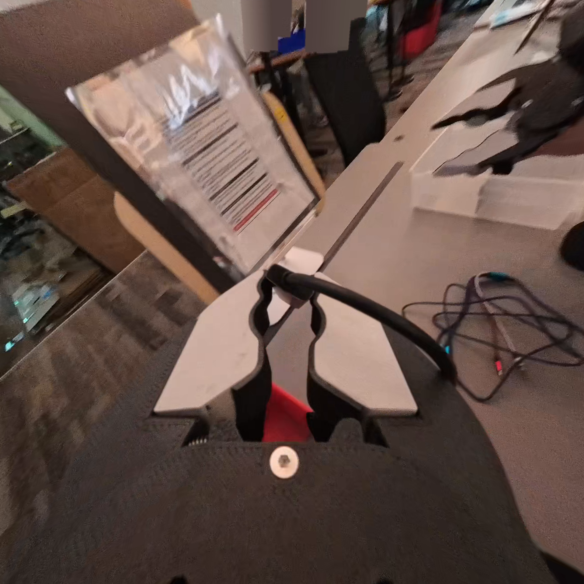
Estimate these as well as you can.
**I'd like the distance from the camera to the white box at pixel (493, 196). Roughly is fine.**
0.48 m or so.

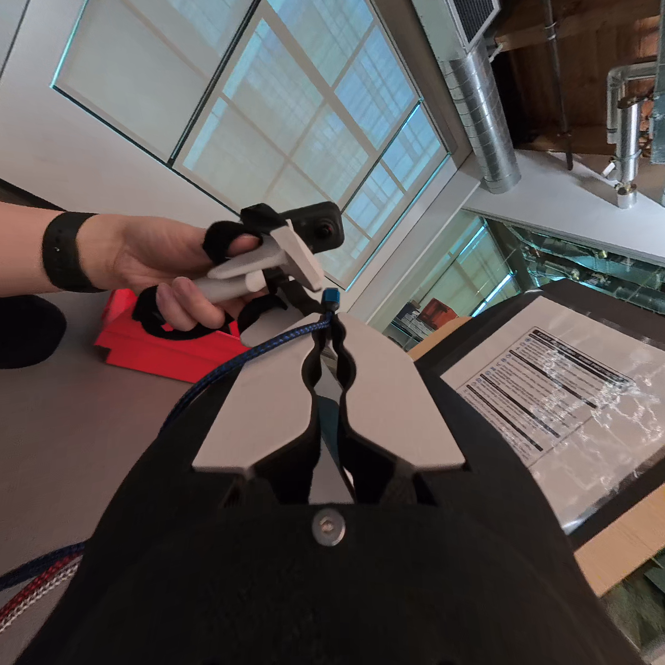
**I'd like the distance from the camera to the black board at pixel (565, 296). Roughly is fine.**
0.44 m or so.

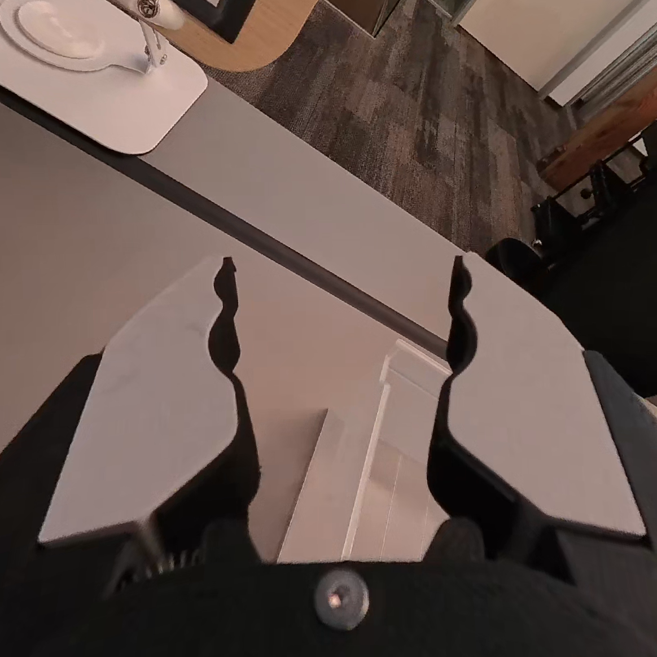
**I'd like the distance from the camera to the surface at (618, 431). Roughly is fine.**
0.07 m or so.

